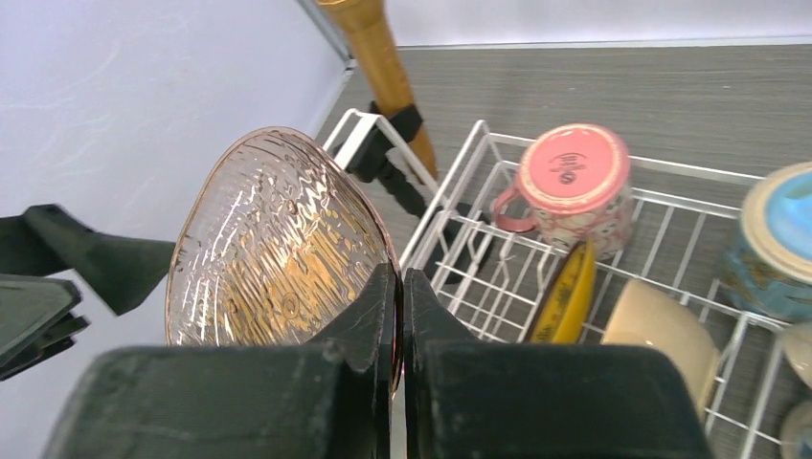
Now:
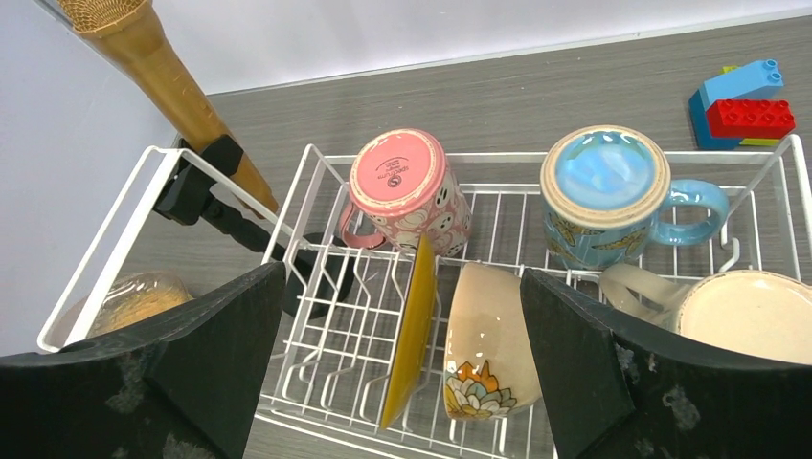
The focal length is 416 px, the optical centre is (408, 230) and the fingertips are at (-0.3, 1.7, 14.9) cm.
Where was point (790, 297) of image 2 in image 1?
out of view
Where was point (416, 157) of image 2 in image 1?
[596, 157]
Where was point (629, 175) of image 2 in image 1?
out of view
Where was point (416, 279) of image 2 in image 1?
[580, 285]
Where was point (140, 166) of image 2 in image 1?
[340, 127]
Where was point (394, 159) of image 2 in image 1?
[572, 154]
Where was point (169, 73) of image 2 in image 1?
[380, 44]
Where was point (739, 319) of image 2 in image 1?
out of view
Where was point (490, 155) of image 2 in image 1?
[675, 165]
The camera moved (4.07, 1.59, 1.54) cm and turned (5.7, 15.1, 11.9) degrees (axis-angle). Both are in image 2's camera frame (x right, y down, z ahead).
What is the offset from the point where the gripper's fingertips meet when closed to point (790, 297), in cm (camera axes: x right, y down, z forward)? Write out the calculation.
Match in image 1: out of view, so can't triangulate
Depth ≈ 19.9 cm
Right of the camera ≈ 18.5 cm
Down from the camera ≈ 3.3 cm
Offset = (right, down, depth) − fingertips = (18.5, 3.3, 19.9) − (-0.3, 1.7, 14.9) = (18.8, 1.6, 5.0) cm
If I closed now, would that point be between the fingertips? no
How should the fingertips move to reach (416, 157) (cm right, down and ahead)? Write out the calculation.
Match in image 1: (596, 157)
Lens distortion: small
With the camera's turn undone = (596, 157) rotated by (-5.7, -15.1, -11.9) degrees = (462, 180)
Disparity in x = 462 − 416 = 46 px
Pixels from centre = 462 − 408 = 54 px
Depth = (focal length × move right − pixels from centre × move ahead) ÷ disparity = (416 × 4.07 − 54 × 1.54) ÷ 46 = (1693.12 − 83.16) ÷ 46 = 1609.96 ÷ 46 = 35.0 cm
Right of the camera = (x − centre x) × depth ÷ focal length = (416 − 408) × 35.0 ÷ 416 = 0.7 cm
Down from the camera = (y − centre y) × depth ÷ focal length = (157 − 230) × 35.0 ÷ 416 = -6.1 cm
Offset = (right, down, depth) − fingertips = (0.7, -6.1, 35.0) − (-0.3, 1.7, 14.9) = (1.0, -7.8, 20.1) cm
If I closed now, would that point be between the fingertips? no
